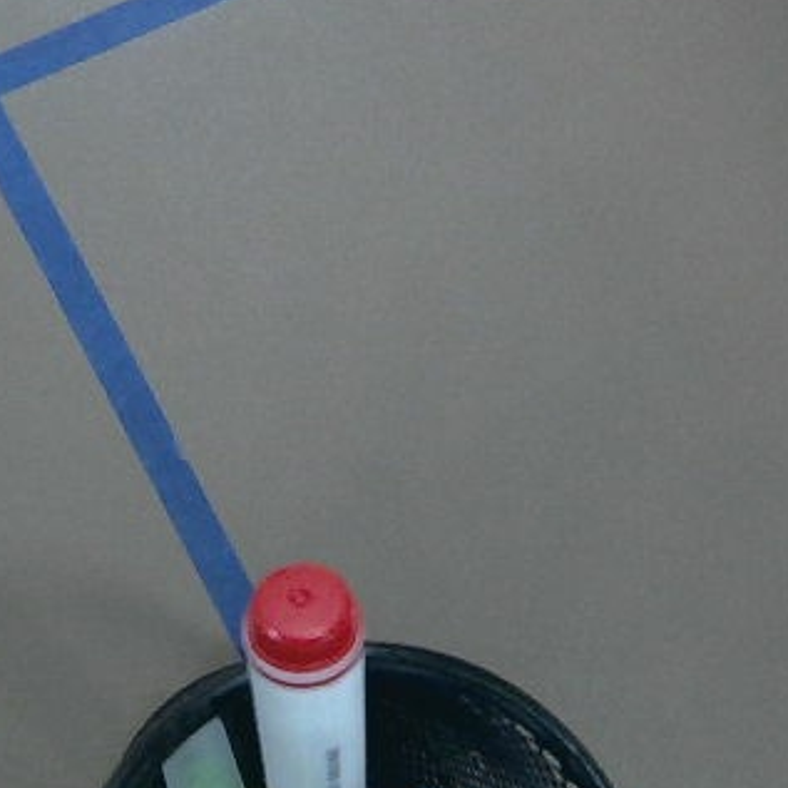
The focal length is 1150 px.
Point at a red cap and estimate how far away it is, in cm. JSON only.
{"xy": [304, 620], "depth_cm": 14.4}
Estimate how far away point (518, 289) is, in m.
0.291
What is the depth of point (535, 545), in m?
0.281
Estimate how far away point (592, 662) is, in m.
0.278
